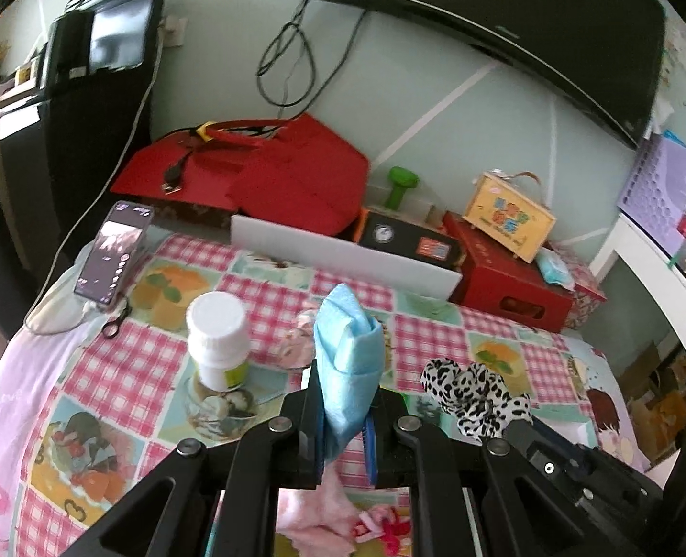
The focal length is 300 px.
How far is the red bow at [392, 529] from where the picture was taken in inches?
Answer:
approx. 6.7 in
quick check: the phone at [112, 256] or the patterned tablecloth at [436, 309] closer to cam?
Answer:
the phone
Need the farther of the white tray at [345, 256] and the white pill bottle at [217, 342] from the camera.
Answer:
the white tray
